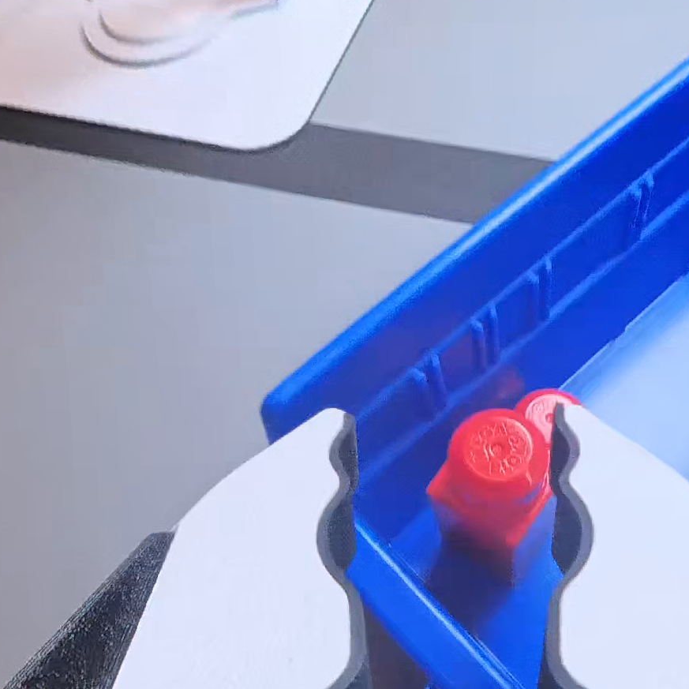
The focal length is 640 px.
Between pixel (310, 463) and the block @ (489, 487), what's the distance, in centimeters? Looks like 6.0 centimeters.
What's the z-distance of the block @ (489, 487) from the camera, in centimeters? Close to 15.0 centimeters.
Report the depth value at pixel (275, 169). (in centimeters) Looks like 35.1 centimeters.
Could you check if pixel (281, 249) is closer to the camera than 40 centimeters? Yes
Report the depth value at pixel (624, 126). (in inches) 7.1 inches, roughly.
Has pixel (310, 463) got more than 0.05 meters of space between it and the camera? Yes
